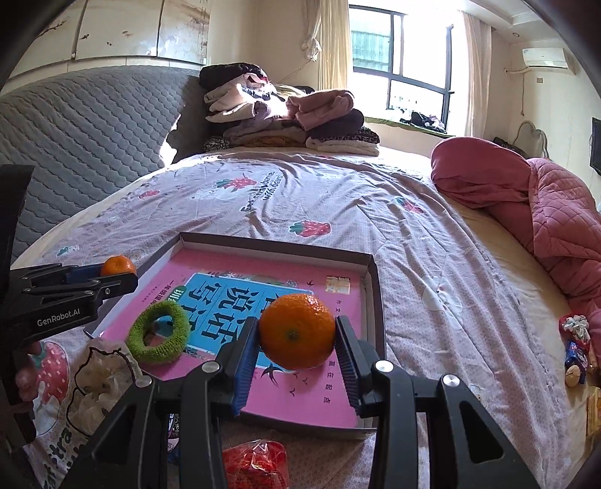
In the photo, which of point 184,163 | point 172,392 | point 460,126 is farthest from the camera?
point 460,126

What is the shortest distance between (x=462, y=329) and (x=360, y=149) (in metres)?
1.05

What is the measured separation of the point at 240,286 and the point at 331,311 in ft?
0.38

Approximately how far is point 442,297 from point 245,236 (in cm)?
32.6

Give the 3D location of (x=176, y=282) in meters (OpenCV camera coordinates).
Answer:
(-0.166, 0.026, 0.285)

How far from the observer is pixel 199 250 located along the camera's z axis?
1.126ft

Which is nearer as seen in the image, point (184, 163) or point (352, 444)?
point (352, 444)

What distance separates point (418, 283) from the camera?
0.29 metres

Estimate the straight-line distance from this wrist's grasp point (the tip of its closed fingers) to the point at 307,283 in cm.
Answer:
16.3

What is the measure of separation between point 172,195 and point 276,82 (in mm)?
2399

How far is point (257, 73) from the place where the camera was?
3.338 ft

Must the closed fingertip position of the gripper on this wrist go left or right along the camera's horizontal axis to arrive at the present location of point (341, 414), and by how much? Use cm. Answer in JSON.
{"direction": "right", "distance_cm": 3.4}

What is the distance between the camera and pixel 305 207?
47.8 centimetres

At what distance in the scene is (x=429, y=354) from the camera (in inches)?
7.85

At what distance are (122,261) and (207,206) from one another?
0.33 metres

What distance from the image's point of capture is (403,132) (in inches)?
86.34

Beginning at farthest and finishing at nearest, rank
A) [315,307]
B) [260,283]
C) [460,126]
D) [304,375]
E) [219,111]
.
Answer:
[460,126], [219,111], [260,283], [304,375], [315,307]

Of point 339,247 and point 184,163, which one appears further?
point 184,163

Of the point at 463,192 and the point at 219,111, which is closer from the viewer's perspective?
the point at 463,192

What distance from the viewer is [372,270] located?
11.12 inches

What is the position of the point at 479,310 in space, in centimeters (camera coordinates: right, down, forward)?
(24.6, 6.4, 23.8)

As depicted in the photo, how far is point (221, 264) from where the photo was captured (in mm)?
319

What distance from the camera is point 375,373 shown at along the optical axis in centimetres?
7.3

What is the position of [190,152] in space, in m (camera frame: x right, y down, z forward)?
(-0.581, -0.596, 1.049)

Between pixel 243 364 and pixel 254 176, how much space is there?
24.41 inches

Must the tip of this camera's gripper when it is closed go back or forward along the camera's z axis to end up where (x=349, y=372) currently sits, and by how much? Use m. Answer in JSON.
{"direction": "back", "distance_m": 0.047}

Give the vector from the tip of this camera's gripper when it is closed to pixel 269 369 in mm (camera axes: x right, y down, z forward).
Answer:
(-27, 59, 63)
